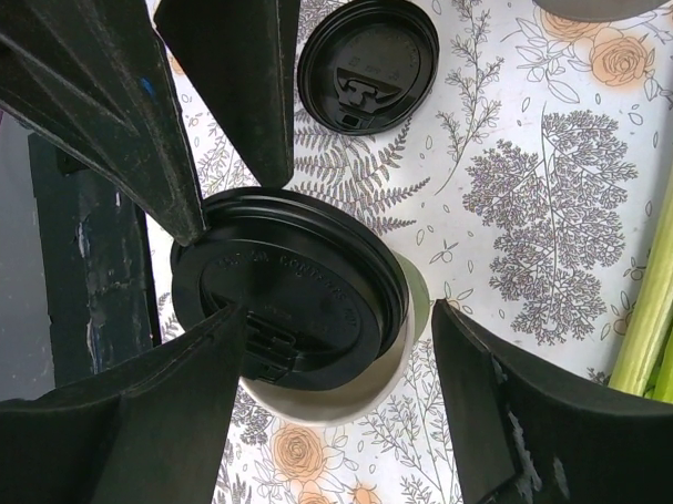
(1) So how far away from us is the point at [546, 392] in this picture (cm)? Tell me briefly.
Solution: From the lens, the point at [546, 392] is about 7.4 centimeters away.
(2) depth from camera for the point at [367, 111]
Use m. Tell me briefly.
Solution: The camera is separated from the point at [367, 111] by 0.281 meters.
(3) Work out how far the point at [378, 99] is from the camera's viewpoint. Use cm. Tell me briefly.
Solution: The point at [378, 99] appears at a camera distance of 27.8 centimeters.
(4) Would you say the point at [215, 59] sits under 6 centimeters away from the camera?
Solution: No.
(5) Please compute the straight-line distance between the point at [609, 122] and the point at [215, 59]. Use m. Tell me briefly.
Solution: The distance of the point at [609, 122] from the point at [215, 59] is about 0.210 meters.
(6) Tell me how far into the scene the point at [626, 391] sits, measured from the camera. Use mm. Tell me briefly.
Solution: The point at [626, 391] lies at roughly 207 millimeters from the camera.
